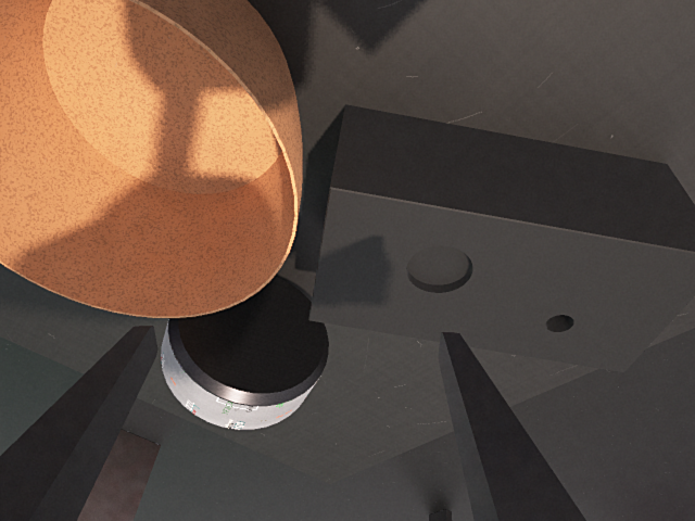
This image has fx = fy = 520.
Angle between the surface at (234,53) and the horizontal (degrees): 87
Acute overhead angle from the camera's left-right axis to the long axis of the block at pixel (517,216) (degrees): 9
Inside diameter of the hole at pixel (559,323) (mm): 11
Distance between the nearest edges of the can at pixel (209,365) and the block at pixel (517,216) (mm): 41
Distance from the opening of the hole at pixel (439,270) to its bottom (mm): 4
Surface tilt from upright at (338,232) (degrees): 90
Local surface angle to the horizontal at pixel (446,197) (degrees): 90
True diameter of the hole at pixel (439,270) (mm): 26
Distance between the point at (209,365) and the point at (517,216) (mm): 153
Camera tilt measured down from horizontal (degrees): 47
